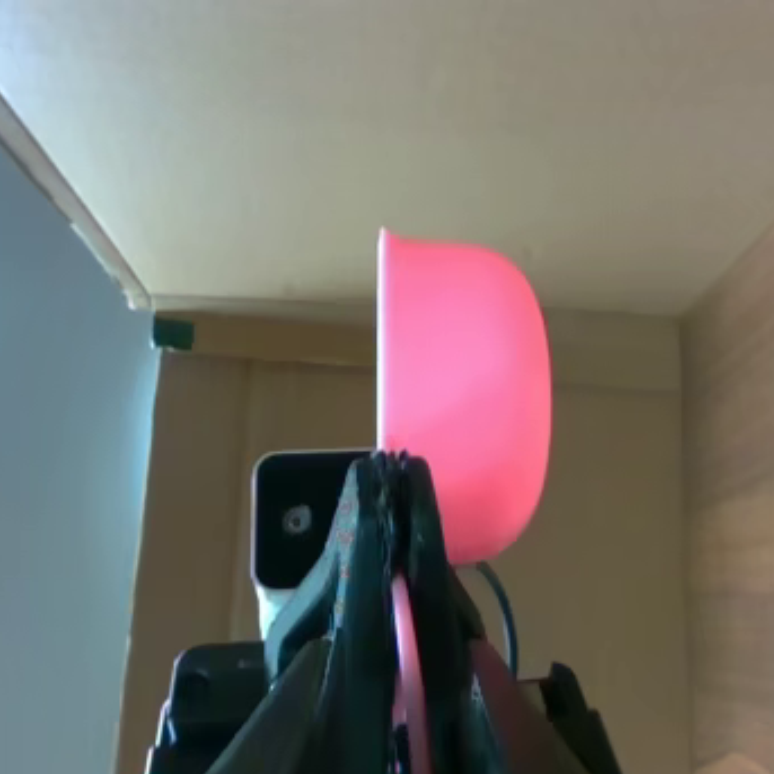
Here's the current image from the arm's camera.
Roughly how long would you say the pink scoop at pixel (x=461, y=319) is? 68 mm or so.
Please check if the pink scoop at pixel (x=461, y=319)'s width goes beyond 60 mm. No.
